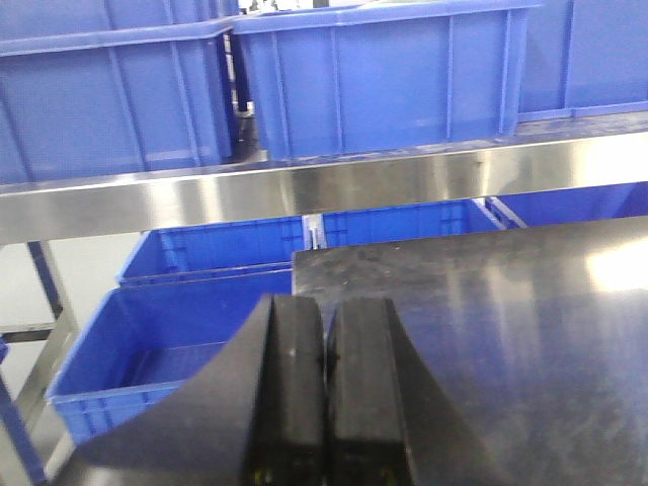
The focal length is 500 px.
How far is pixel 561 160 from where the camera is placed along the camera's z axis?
1.866 feet

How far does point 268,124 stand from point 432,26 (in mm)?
217

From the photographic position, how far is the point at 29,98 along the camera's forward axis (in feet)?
1.83

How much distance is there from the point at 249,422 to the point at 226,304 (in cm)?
99.0

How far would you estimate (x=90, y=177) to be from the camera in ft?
1.94

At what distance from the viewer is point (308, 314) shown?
110 millimetres

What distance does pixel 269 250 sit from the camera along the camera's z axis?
1307mm

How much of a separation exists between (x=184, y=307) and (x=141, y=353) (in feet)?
0.42

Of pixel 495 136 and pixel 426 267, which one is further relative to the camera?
pixel 495 136

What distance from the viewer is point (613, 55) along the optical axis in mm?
688

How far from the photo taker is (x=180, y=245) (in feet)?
4.20

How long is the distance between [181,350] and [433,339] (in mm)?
736

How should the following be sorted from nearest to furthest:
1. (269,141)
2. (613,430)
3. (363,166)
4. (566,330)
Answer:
(613,430) → (566,330) → (363,166) → (269,141)

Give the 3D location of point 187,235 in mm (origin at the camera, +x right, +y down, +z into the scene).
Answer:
(-317, 36, 1269)

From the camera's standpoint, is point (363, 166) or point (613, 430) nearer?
point (613, 430)

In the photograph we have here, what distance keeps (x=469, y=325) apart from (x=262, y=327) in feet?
1.25

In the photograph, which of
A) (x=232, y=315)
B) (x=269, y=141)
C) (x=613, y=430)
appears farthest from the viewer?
(x=232, y=315)

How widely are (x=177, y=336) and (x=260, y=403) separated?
102.6 cm

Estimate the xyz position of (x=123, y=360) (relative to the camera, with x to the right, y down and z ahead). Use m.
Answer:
(-0.360, 0.265, 0.957)

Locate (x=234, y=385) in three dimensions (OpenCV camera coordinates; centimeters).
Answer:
(-1.2, 2.6, 8.0)

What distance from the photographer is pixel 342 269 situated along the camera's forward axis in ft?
1.80

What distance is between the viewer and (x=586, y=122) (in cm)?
65.6

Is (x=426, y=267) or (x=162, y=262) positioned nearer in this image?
(x=426, y=267)
